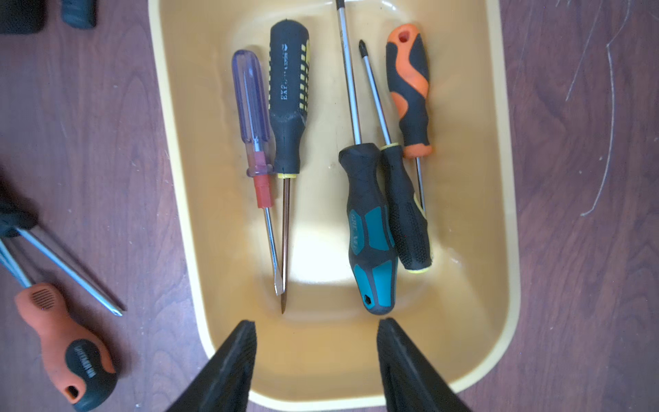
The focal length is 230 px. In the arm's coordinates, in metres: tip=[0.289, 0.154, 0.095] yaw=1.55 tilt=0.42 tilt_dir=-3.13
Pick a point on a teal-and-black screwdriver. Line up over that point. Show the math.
Teal-and-black screwdriver: at (371, 252)
Where the gripper would land: (322, 269)
Offset right in the image ≈ 0.032 m
Offset up in the image ≈ 0.020 m
Image right, in the arm's axes = (cos(yaw), sin(yaw)) = (cos(1.55), sin(1.55)) = (0.021, 1.000)
Image up, in the arm's axes = (-sin(yaw), cos(yaw)) = (-1.000, 0.021)
Move = offset right × image right + offset up × image up = 0.032 × (0.021, 1.000) + 0.020 × (-1.000, 0.021) = (-0.019, 0.032) m
Goal = tip + move = (0.289, 0.154) + (-0.019, 0.032) = (0.270, 0.186) m
Distance to move = √((-0.019)² + 0.032²) = 0.037 m
Already lined up (within 0.02 m)? 0.037 ≥ 0.02, so no
